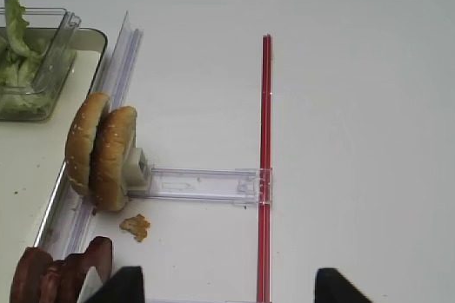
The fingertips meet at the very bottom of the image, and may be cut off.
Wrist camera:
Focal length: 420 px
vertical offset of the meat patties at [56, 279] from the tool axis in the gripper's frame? Down by 9.4 centimeters
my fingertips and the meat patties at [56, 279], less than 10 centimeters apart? No
